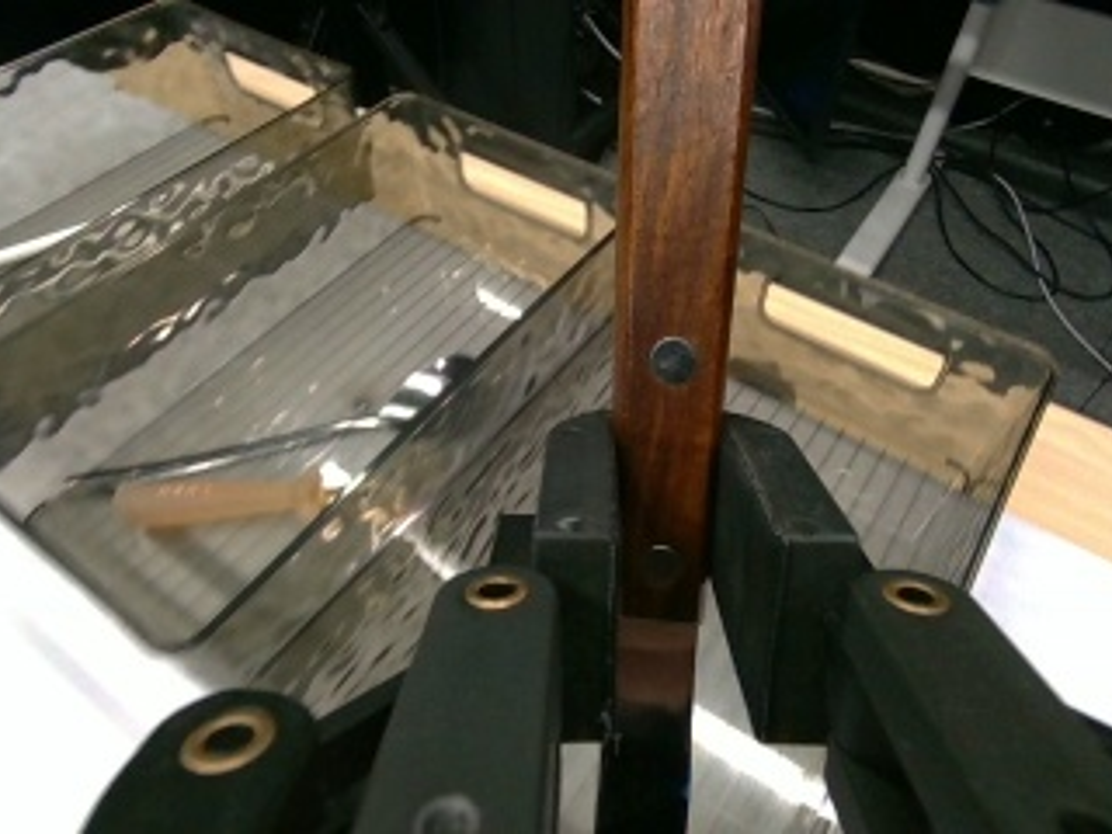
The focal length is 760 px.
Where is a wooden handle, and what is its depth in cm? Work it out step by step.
Pixel: (161, 505)
Edge pixels: (116, 508), (324, 494)
Apparent span = √((324 − 116)² + (508 − 494)²) = 208 px
True span ≈ 8.0 cm
Distance = focal length × true span ÷ apparent span = 760 × 8.0 ÷ 208 = 29.2 cm
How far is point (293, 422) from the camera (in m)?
0.347
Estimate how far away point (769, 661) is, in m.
0.072
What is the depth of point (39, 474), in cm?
32.9
